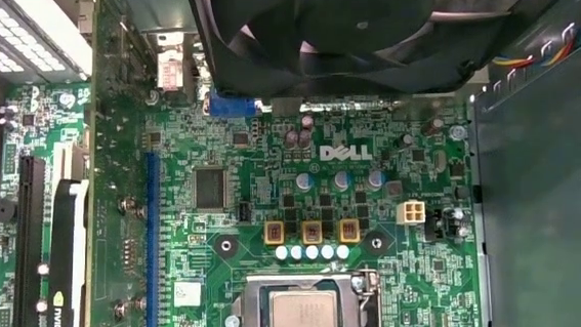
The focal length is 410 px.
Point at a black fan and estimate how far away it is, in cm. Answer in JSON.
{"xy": [288, 32], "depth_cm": 13.2}
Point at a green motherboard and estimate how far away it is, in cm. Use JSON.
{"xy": [254, 193], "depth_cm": 20.8}
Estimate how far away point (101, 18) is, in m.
0.149
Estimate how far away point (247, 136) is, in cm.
20.9
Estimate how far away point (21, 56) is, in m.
0.190
